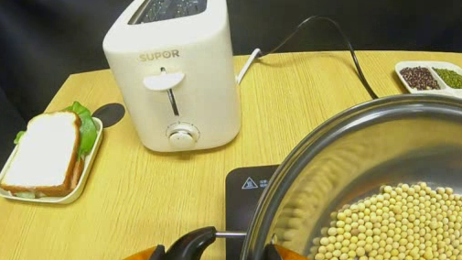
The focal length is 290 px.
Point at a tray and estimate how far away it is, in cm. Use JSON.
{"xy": [70, 197], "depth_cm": 27.2}
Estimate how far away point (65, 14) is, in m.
0.46
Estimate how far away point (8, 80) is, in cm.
54.3
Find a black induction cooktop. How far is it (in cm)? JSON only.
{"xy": [249, 189], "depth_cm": 23.5}
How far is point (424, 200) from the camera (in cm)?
19.3
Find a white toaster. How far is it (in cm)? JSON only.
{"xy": [176, 65], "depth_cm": 24.2}
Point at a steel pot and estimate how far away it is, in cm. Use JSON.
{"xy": [418, 161], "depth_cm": 19.6}
